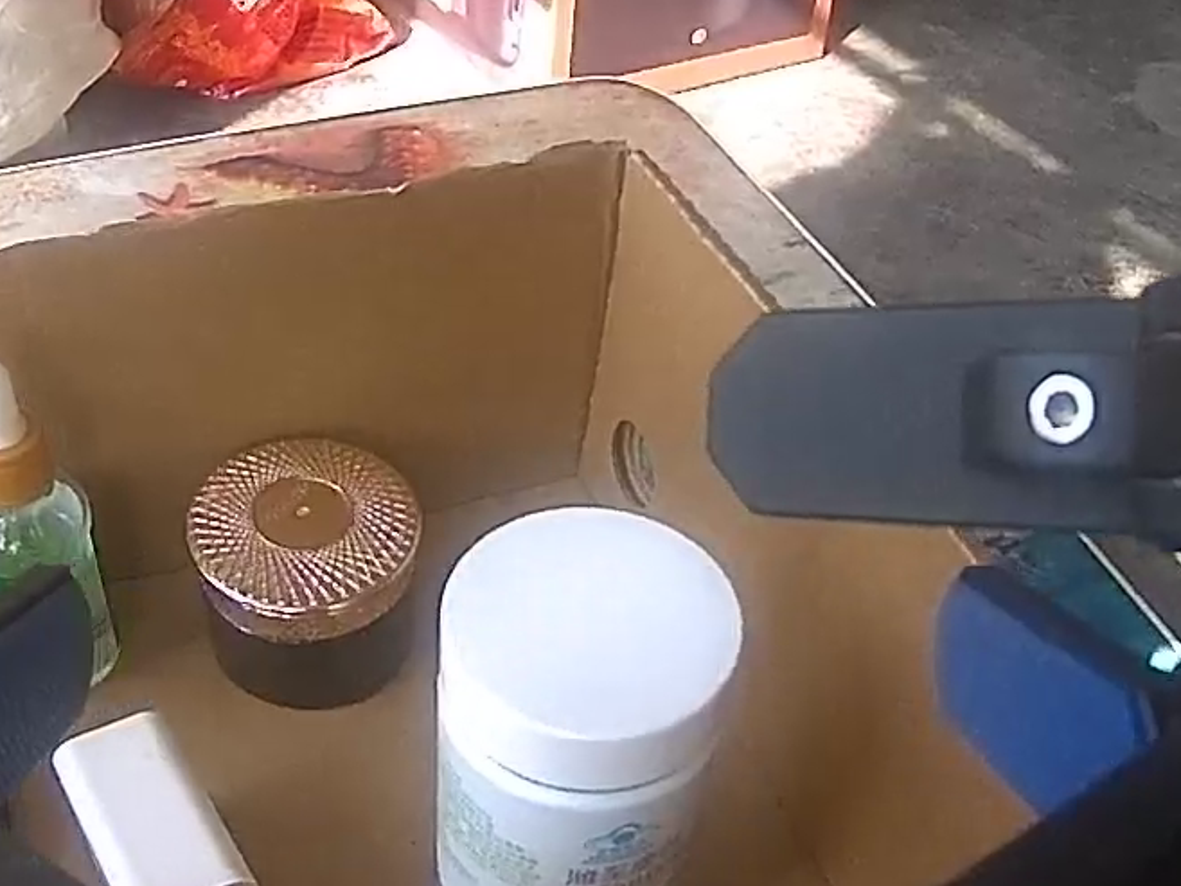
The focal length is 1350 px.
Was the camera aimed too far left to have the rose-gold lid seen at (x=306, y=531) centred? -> No
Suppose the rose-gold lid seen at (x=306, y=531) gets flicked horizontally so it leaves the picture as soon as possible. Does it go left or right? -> Left
